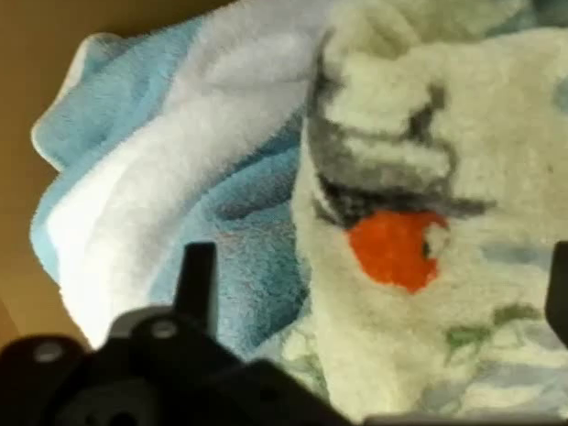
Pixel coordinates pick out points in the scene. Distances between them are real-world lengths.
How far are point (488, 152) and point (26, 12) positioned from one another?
274 mm

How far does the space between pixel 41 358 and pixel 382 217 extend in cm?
8.0

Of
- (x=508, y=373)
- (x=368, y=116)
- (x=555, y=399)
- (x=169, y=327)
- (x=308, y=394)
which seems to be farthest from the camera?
(x=555, y=399)

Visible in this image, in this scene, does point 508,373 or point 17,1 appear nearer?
point 508,373

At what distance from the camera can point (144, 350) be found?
112 millimetres

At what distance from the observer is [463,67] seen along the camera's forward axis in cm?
14.2

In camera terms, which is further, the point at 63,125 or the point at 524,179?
the point at 63,125

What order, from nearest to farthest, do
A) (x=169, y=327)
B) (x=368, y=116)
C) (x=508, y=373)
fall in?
1. (x=169, y=327)
2. (x=368, y=116)
3. (x=508, y=373)

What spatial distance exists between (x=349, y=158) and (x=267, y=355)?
10.1 cm

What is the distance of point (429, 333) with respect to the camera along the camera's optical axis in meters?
0.168

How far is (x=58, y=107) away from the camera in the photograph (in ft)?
1.103

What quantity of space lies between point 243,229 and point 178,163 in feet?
0.143

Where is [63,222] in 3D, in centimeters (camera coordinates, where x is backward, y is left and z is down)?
(-29.2, 9.7, 0.4)

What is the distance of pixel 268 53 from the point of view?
0.285m

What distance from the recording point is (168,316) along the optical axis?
0.120 meters

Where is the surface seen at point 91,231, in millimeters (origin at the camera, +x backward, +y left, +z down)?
(-273, 79, 7)

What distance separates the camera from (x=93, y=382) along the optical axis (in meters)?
0.111

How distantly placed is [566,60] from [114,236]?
0.173 m

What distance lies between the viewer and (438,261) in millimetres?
155

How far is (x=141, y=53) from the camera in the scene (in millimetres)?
300

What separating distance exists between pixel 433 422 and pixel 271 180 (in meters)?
0.166

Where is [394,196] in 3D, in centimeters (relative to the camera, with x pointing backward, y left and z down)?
(-14.9, -2.4, -0.4)

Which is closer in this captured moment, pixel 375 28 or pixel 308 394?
pixel 308 394
